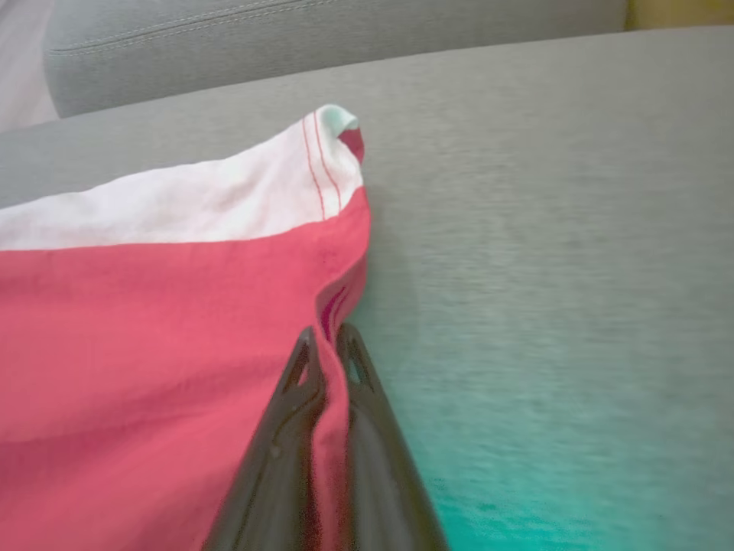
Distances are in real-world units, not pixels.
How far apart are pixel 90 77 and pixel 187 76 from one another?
0.321 ft

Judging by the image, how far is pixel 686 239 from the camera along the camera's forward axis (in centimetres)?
10.9

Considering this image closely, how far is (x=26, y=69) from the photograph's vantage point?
1.00 metres

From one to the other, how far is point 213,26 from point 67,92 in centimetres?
16.8

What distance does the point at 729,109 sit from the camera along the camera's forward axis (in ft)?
0.46

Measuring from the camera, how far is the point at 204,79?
33.7 centimetres

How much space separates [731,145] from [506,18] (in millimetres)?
253

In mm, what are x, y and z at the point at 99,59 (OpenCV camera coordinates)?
(-243, -199, 328)

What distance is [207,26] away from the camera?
0.32 metres

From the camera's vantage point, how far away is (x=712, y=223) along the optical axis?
112 mm

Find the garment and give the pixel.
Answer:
(64, 368)

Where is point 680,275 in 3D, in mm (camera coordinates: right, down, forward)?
(80, 0, 103)

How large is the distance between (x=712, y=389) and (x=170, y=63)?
0.41 metres

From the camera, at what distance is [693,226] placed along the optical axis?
0.11 meters

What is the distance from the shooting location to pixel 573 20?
0.33 meters
